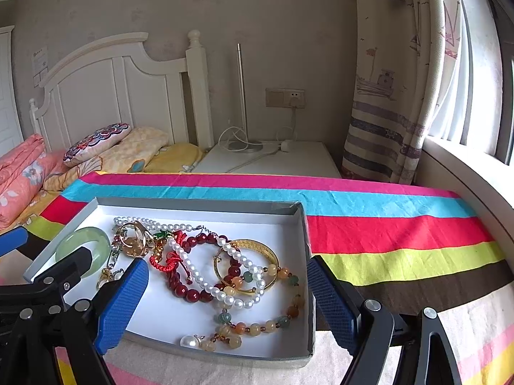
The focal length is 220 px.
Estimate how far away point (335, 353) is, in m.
0.122
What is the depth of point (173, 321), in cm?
16.0
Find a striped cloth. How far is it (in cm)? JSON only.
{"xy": [413, 249], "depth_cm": 18.9}
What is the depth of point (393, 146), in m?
0.549
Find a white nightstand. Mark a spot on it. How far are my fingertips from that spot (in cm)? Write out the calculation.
Where the fingertips would meet: at (230, 263), depth ~ 12.9 cm
White nightstand: at (308, 158), depth ~ 79.6 cm
Forward = object depth - fingertip depth = 79.6 - 12.9 = 66.7 cm
Right of the fingertips ~ 30.1 cm
Down from the fingertips ~ -20.5 cm
Straight-line distance = sqrt(forward**2 + right**2 + down**2) = sqrt(66.7**2 + 30.1**2 + (-20.5)**2) = 76.0 cm
